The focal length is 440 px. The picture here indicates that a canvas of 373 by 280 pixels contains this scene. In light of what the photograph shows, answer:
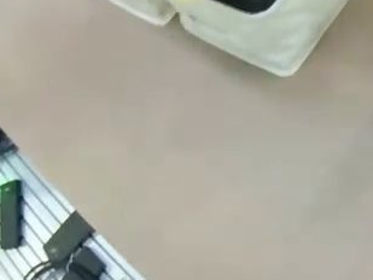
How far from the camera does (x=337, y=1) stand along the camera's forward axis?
56.2cm

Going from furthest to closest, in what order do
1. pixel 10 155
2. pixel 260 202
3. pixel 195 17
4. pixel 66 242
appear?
pixel 10 155 > pixel 66 242 > pixel 195 17 > pixel 260 202

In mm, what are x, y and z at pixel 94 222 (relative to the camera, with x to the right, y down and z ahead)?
(-140, 122, 643)

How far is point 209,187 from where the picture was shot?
1.912ft

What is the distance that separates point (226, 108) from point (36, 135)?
357 mm

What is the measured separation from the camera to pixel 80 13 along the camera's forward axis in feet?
2.68

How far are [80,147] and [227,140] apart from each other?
254mm

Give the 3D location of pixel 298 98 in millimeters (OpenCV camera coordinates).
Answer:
(148, -57, 568)

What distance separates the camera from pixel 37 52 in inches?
32.87

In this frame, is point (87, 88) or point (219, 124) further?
point (87, 88)

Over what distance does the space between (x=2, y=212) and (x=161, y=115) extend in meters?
0.50

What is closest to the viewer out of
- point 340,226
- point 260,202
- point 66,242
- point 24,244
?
point 340,226

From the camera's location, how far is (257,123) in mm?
582

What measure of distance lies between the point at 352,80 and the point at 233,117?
6.69 inches

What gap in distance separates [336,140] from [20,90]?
1.965 ft

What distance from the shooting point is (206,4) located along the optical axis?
0.52 m

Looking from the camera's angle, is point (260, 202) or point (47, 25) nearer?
point (260, 202)

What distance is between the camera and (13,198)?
0.92 m

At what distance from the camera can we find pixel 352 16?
22.55 inches

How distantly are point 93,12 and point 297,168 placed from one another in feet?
1.63

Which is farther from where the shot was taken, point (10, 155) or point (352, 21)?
point (10, 155)

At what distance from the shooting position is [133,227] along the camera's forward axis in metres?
0.61

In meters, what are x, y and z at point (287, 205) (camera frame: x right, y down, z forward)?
(0.125, 0.081, 0.529)
